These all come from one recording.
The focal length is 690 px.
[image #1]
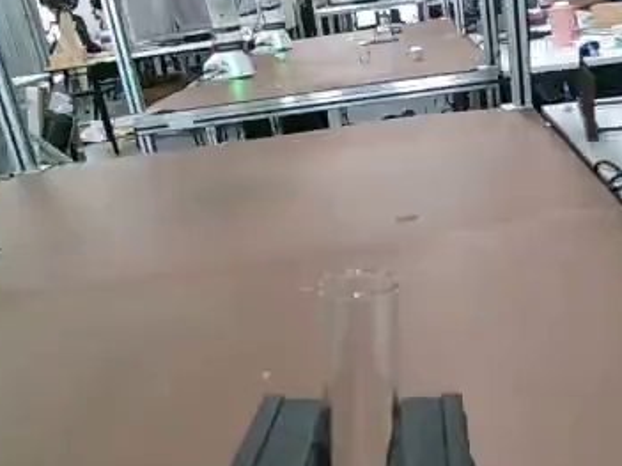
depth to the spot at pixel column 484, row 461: 46 centimeters
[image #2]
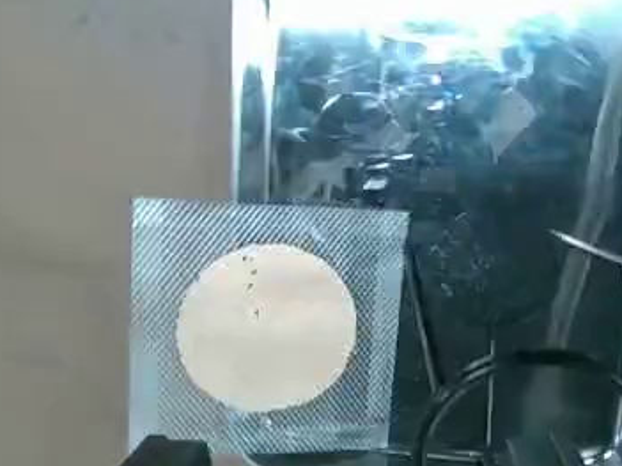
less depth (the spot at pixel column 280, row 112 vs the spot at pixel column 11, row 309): The spot at pixel column 280, row 112
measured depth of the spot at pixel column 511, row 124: 30 centimeters
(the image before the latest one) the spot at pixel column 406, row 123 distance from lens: 154 centimeters
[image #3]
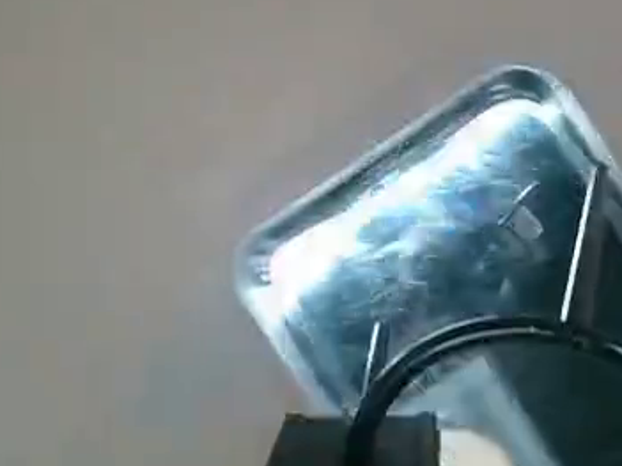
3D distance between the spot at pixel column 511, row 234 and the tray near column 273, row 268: 14 centimeters
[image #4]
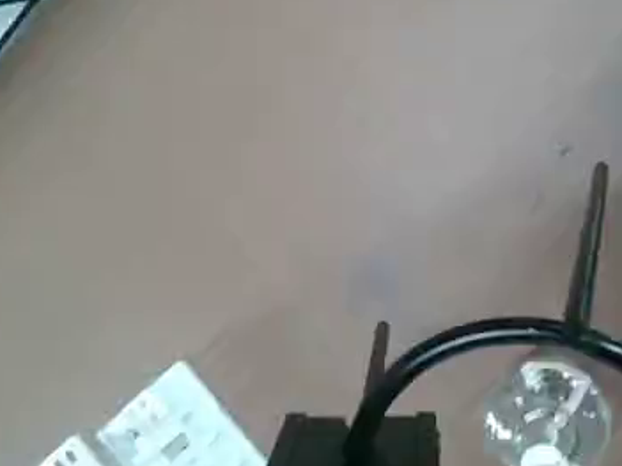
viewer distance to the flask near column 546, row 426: 37 centimeters
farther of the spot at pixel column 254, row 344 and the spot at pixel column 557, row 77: The spot at pixel column 254, row 344
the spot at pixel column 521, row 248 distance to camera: 43 centimeters
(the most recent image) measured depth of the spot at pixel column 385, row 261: 46 centimeters
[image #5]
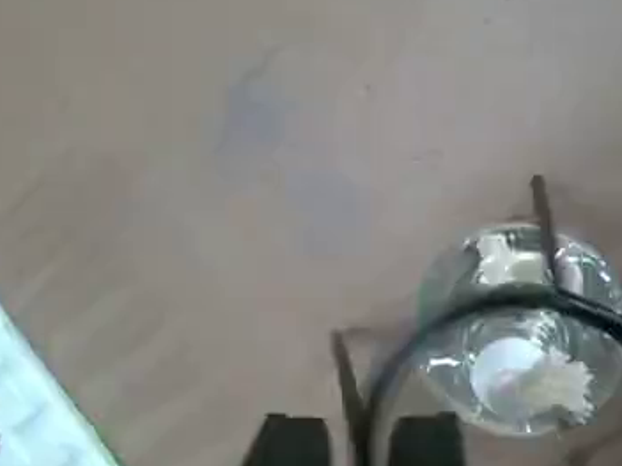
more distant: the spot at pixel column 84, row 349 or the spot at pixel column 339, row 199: The spot at pixel column 84, row 349
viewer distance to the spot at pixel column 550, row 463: 28 centimeters
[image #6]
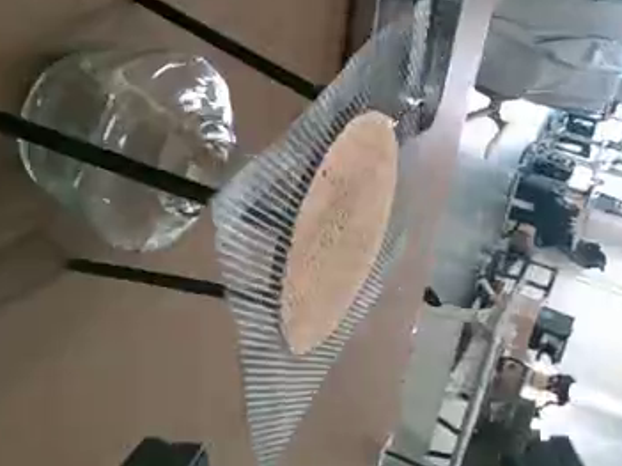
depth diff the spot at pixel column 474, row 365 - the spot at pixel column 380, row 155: 261 centimeters
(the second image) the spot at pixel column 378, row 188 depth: 32 centimeters
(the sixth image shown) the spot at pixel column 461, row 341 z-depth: 285 centimeters
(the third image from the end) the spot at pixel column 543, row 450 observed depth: 35 centimeters
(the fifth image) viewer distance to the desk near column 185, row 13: 31 centimeters
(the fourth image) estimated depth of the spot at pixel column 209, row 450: 53 centimeters
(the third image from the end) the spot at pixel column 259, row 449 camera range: 53 centimeters
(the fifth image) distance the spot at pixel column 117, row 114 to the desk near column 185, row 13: 6 centimeters
